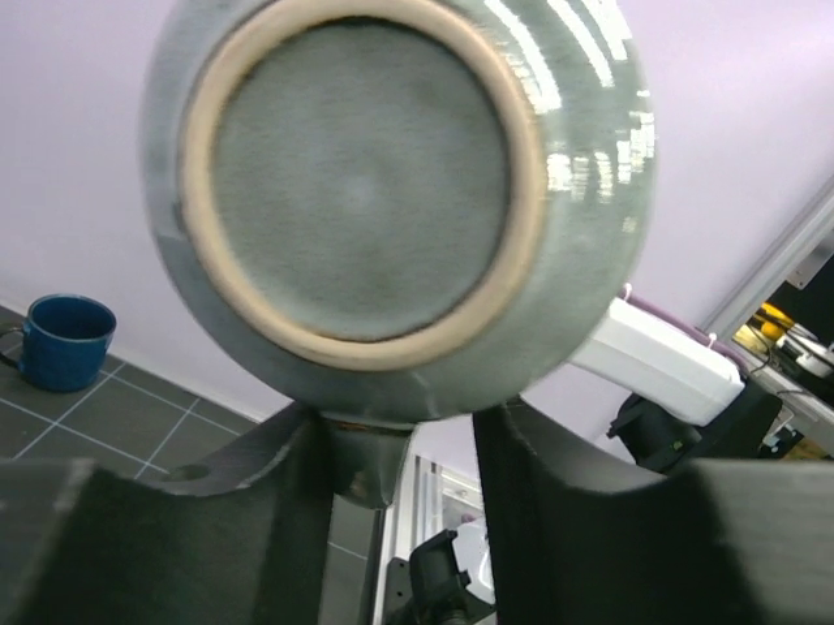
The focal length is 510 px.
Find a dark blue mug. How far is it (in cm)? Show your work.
Location: (59, 341)
Endpoints: (50, 391), (77, 296)
Apparent span = √((77 − 50)² + (391 − 296)²) = 99 px
Real span ≈ 11.9 cm
Distance = focal length × real span / apparent span = 510 × 11.9 / 99 = 61.3 cm
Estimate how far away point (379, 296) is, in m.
0.080
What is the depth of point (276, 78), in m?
0.074
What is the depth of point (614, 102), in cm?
7.5
